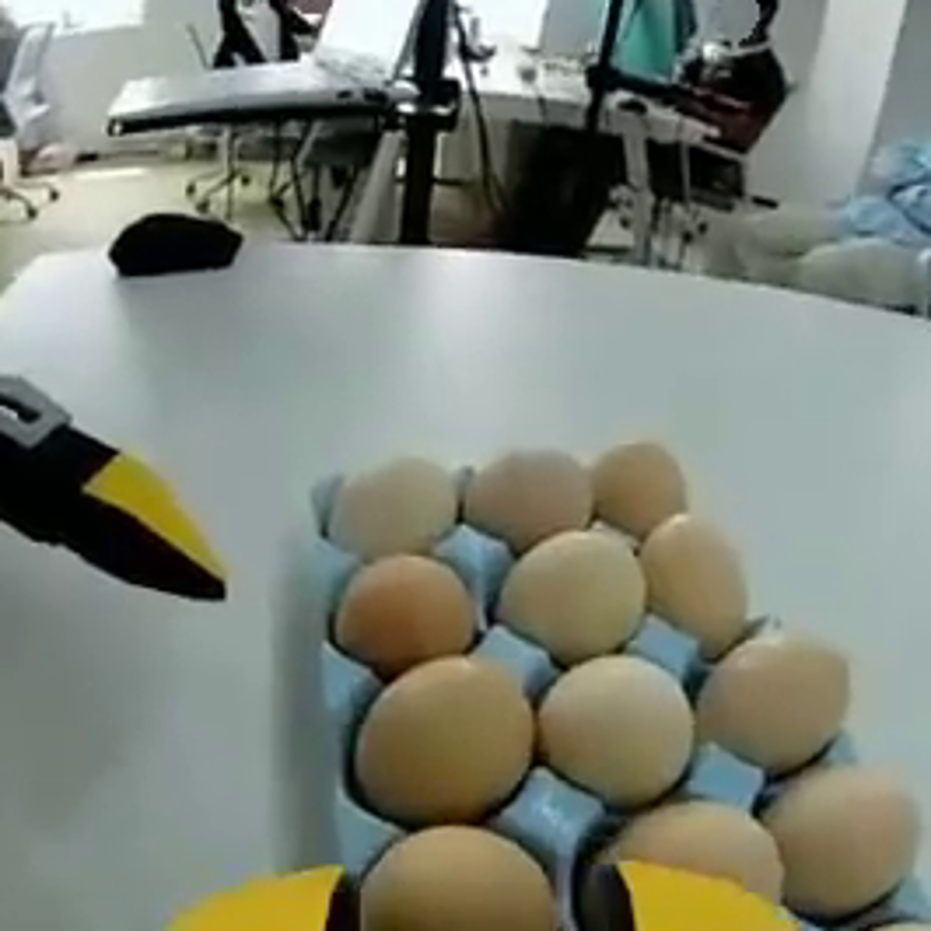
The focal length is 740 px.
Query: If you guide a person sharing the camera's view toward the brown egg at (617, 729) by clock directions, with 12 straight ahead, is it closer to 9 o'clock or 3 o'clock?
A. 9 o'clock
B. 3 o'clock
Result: B. 3 o'clock
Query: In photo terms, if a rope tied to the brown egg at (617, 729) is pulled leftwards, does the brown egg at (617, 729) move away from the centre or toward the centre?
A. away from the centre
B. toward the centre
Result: B. toward the centre
